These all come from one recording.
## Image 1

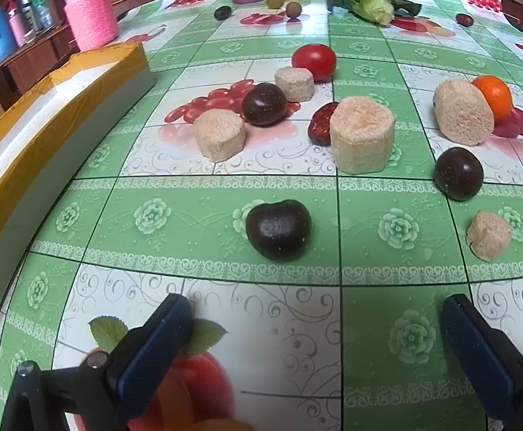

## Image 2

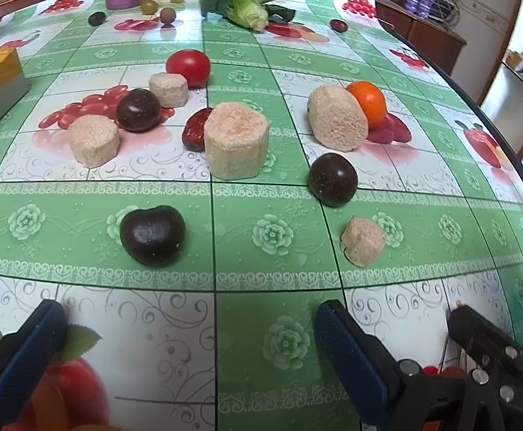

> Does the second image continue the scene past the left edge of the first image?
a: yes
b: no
b
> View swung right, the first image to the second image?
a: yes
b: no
a
